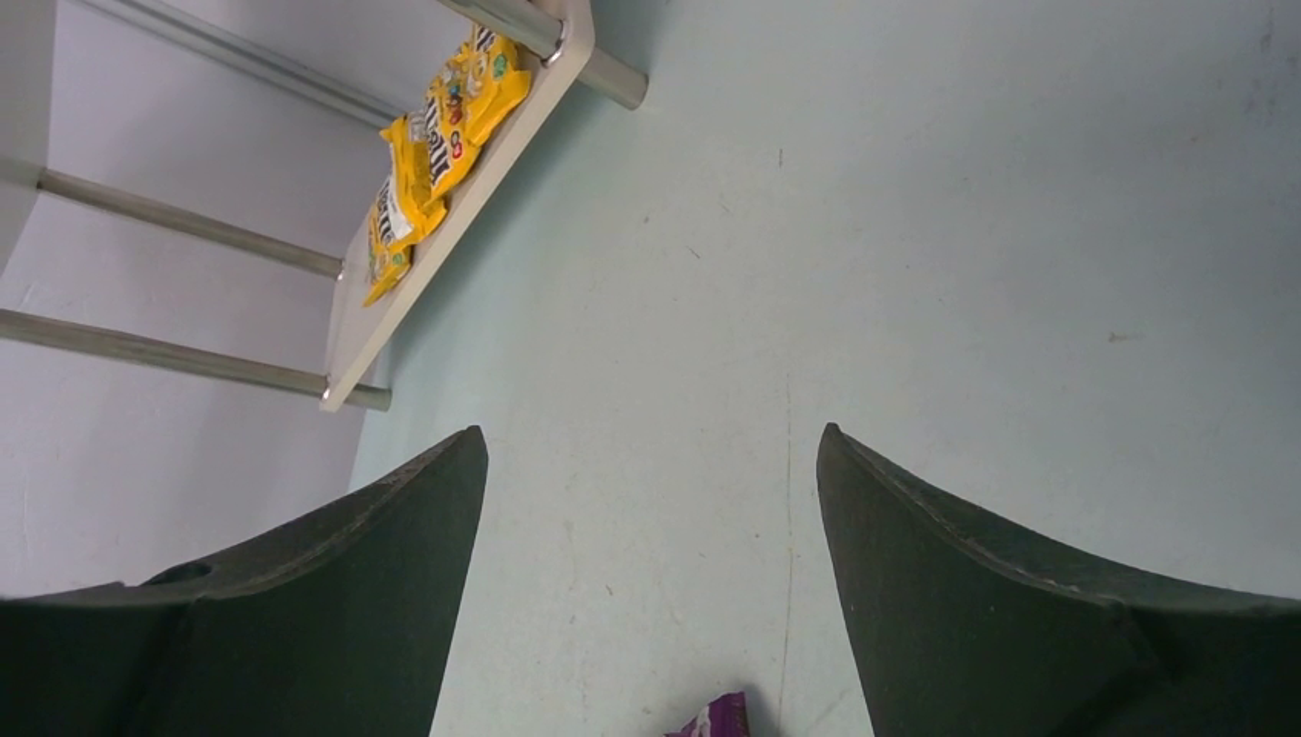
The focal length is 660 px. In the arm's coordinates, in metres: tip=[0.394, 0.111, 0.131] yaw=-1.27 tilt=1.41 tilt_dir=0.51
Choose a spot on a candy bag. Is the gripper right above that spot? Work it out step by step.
Candy bag: at (499, 83)
Where the gripper would land: (935, 512)
Error right in the image ≈ -0.185 m
Error up in the image ≈ 0.281 m
Image right, in the arm's axes = (cos(yaw), sin(yaw)) = (cos(-1.27), sin(-1.27)) = (0.296, -0.955)
Image up, in the arm's axes = (-sin(yaw), cos(yaw)) = (0.955, 0.296)
Move = error right * image right + error up * image up = -0.185 * (0.296, -0.955) + 0.281 * (0.955, 0.296) = (0.214, 0.260) m
New position = tip + move = (0.394, 0.111) + (0.214, 0.260) = (0.608, 0.371) m
Distance to move = sqrt(0.214^2 + 0.260^2) = 0.337 m
Lined up (within 0.02 m)? 0.337 >= 0.02, so no
